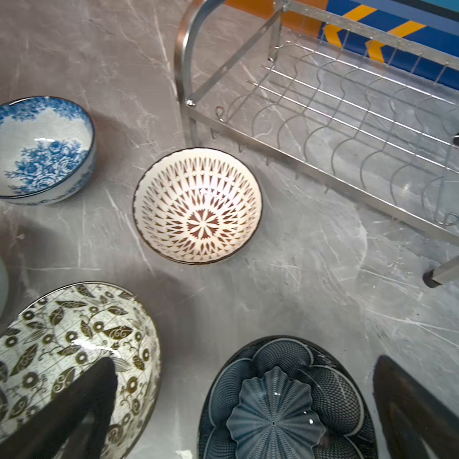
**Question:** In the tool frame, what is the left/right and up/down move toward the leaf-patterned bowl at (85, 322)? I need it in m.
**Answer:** left 0.14, down 0.08

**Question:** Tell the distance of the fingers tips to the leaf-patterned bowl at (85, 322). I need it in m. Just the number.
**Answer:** 0.19

